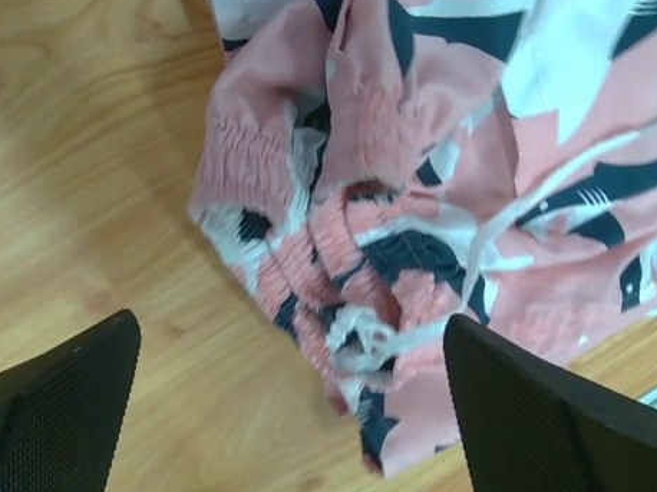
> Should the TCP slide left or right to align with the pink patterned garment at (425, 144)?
right
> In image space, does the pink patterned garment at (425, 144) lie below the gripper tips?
no
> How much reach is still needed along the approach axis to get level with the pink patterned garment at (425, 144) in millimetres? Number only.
59
